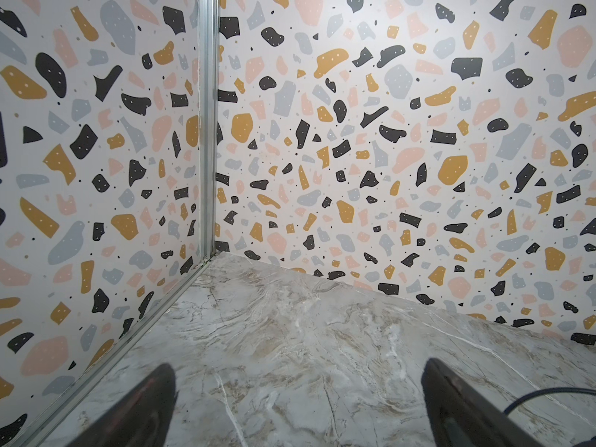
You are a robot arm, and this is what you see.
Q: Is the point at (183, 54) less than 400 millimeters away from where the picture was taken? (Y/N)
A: N
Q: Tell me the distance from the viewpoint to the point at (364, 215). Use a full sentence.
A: The range from the camera to the point at (364, 215) is 642 millimeters.
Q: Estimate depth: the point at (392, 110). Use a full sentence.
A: The camera sees the point at (392, 110) at a depth of 553 millimeters.
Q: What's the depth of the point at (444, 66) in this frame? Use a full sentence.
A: The distance between the camera and the point at (444, 66) comes out to 513 millimeters.
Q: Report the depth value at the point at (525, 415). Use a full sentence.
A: The estimated depth of the point at (525, 415) from the camera is 421 millimeters.
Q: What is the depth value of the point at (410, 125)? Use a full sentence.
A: The scene depth at the point at (410, 125) is 557 millimeters.
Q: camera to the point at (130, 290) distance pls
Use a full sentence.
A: The point at (130, 290) lies at roughly 487 millimeters from the camera.
